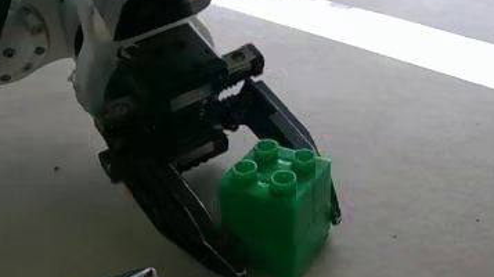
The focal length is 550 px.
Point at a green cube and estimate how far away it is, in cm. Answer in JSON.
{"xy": [274, 198], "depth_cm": 18.8}
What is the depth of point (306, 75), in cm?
33.9
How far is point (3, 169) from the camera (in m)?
0.274
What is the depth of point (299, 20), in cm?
40.7
